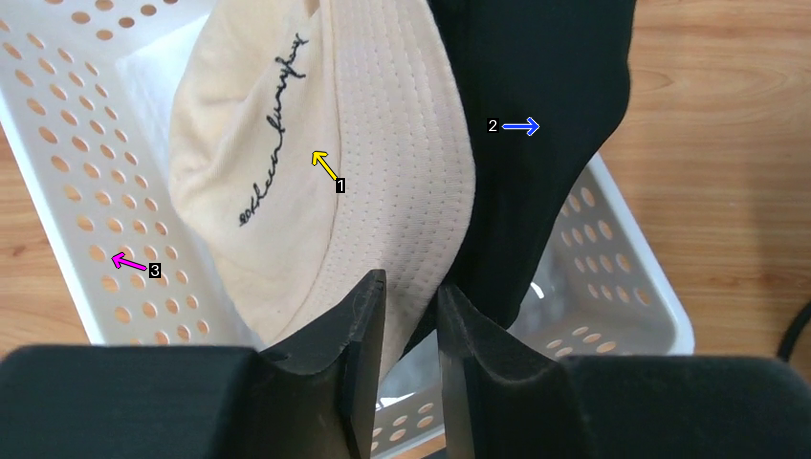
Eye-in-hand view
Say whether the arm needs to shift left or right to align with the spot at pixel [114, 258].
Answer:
left
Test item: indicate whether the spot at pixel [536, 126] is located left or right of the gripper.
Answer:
right
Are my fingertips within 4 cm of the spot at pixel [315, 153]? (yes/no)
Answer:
no
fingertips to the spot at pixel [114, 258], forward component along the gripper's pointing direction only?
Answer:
approx. 2.7 cm
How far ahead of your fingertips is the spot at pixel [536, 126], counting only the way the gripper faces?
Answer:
approx. 2.3 cm
